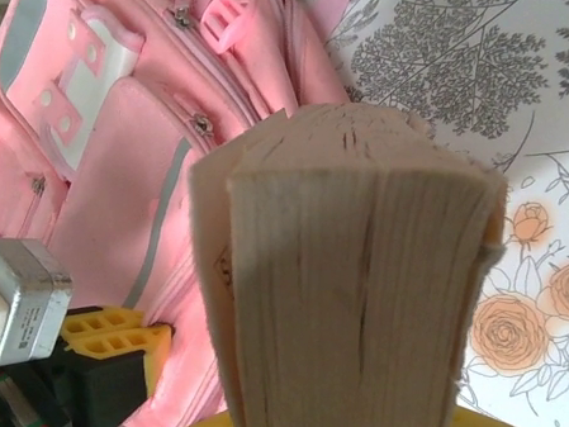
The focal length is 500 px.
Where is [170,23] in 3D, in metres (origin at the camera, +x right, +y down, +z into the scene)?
(-0.071, -0.120, 0.323)

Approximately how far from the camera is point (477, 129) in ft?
0.831

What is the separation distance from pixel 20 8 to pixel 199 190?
1.473ft

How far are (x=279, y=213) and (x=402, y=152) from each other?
16mm

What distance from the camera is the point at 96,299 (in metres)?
0.355

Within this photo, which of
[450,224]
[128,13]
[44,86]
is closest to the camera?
[450,224]

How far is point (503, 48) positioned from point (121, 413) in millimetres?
279

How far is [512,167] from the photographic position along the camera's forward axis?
0.240 metres

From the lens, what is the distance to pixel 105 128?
35.4 cm

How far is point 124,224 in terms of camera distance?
1.100 feet

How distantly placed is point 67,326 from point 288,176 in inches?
10.32

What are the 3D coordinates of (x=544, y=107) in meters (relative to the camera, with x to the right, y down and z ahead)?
(0.128, -0.053, 0.232)

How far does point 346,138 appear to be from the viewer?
0.199 feet

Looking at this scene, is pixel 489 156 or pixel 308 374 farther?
pixel 489 156

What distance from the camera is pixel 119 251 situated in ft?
1.112

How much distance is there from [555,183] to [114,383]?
243 mm

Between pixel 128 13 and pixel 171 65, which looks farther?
pixel 128 13

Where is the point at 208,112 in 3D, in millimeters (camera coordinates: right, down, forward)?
(-43, -58, 292)

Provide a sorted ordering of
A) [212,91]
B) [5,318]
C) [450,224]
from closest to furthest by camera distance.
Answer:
[450,224] < [5,318] < [212,91]

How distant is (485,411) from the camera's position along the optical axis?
0.241m

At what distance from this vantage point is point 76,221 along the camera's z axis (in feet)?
1.235

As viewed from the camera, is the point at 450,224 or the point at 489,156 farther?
the point at 489,156

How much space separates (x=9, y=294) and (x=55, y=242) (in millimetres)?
202
